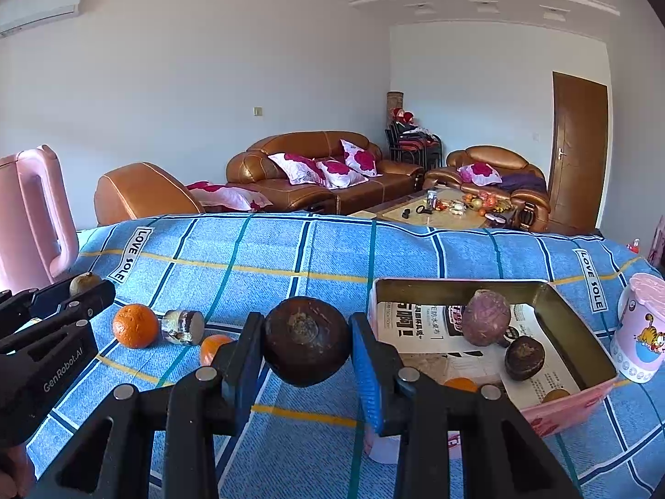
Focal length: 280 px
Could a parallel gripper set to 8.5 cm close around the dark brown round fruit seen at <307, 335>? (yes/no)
Yes
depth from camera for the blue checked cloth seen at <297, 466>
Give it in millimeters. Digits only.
132
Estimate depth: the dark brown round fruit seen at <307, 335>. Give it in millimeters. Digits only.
101
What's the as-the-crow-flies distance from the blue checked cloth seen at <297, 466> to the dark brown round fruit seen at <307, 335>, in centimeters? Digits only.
10.3
